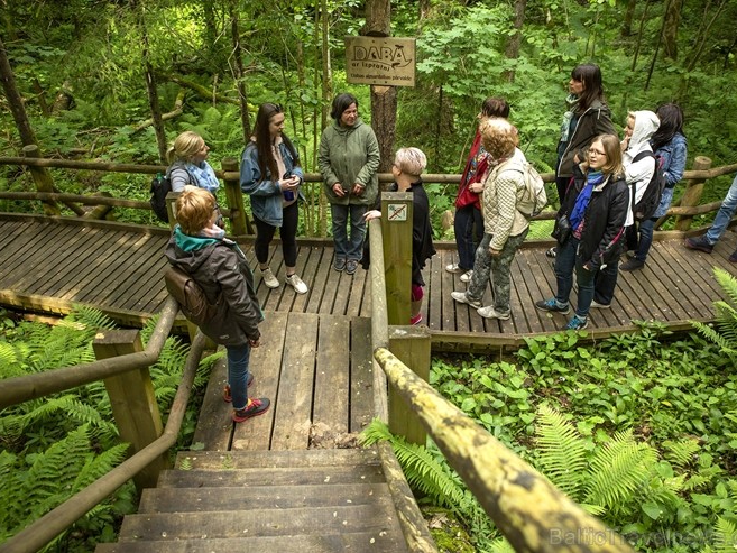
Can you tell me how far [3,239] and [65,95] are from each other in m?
6.97

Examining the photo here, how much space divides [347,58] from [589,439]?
409 cm

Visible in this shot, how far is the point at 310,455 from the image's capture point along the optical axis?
3.24 metres

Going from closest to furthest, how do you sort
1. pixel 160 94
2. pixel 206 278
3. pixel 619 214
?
1. pixel 206 278
2. pixel 619 214
3. pixel 160 94

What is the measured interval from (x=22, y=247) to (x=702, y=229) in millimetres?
9510

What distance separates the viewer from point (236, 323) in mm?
3242

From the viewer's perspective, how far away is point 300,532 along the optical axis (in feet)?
7.71

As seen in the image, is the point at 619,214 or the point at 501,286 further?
the point at 501,286

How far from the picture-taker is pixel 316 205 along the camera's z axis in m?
9.31

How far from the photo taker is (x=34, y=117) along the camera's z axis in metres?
11.5

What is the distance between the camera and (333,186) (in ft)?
17.4

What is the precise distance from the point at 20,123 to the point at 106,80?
320 cm

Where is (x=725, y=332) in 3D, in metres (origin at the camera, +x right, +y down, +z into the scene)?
(3.63, 0.57, 4.88)

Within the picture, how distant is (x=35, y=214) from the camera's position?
7.77 meters

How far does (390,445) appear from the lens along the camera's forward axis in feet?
8.16

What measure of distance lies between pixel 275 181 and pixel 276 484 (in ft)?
9.55

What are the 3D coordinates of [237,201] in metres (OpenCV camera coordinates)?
(-1.62, -0.93, 6.16)

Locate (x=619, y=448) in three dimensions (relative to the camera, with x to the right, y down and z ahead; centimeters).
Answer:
(167, 114, 321)

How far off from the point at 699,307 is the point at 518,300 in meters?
1.99

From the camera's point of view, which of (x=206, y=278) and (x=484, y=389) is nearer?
(x=206, y=278)

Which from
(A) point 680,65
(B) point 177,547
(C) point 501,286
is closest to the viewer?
(B) point 177,547

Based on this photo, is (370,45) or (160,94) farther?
(160,94)

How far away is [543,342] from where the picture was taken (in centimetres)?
495
